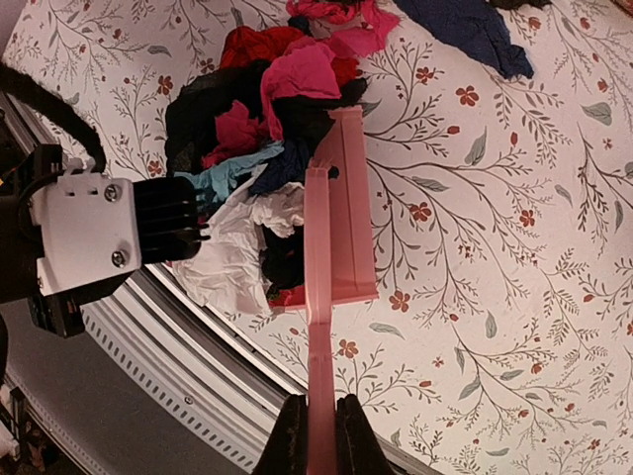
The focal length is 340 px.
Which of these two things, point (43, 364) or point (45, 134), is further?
point (43, 364)

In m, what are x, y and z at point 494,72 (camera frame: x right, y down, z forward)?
(0.133, -0.123, 0.211)

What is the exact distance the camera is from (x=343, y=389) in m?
0.291

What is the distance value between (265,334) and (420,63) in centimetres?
26.0

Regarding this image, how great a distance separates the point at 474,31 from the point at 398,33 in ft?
0.194

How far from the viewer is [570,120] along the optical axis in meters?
0.205

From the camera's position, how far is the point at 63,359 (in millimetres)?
378

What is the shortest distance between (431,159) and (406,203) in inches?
1.50

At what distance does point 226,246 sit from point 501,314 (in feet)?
0.730

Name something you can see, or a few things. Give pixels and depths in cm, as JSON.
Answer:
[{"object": "dark blue scrap", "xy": [465, 30], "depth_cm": 20.4}]

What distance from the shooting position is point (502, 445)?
27.5cm

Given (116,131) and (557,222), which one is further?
(116,131)

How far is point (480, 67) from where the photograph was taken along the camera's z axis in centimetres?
21.3

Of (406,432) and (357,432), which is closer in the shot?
(357,432)

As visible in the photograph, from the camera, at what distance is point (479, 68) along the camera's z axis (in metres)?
0.213

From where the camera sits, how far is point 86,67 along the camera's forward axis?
27.6 centimetres

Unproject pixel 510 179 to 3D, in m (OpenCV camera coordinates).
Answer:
(0.147, -0.043, 0.226)

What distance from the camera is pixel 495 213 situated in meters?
0.234
